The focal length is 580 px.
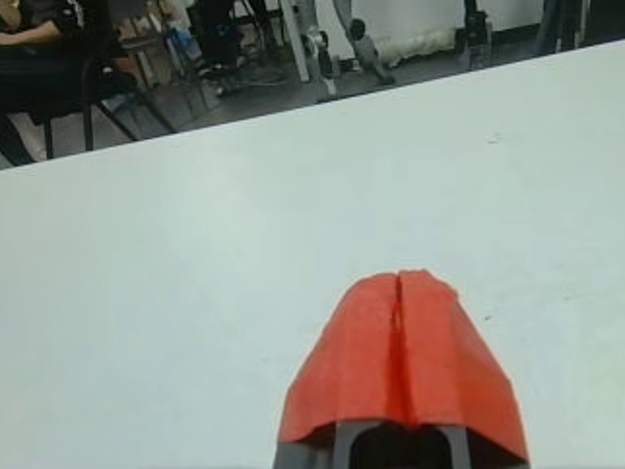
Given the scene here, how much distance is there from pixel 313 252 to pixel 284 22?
347.7cm

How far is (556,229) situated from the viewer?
318mm

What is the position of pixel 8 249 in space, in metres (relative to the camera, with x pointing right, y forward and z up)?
(-0.240, 0.505, -0.015)

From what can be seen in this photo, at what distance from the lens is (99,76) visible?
258.9 cm

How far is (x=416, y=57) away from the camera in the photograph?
3304 mm

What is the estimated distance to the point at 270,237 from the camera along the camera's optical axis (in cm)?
40.4

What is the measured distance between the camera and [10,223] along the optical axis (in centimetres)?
56.2

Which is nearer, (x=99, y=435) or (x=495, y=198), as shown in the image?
(x=99, y=435)

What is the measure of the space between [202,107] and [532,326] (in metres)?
3.471

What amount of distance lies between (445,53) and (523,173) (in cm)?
306.8

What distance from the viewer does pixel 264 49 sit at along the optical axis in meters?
3.878

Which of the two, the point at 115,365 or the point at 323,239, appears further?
the point at 323,239

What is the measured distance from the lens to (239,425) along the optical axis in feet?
0.807

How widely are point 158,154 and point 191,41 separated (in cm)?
345.5

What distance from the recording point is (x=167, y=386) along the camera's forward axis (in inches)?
11.19

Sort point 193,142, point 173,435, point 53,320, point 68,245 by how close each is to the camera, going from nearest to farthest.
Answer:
point 173,435 < point 53,320 < point 68,245 < point 193,142

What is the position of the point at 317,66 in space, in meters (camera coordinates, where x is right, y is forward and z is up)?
(0.040, 3.238, 0.854)

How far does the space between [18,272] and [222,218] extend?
0.152 metres

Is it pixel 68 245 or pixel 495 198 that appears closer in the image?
pixel 495 198

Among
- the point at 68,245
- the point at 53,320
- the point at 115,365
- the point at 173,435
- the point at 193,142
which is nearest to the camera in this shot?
the point at 173,435

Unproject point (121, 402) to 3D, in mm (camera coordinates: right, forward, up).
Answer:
(-91, 284, -81)

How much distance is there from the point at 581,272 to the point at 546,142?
181 mm

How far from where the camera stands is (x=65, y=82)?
2520 millimetres
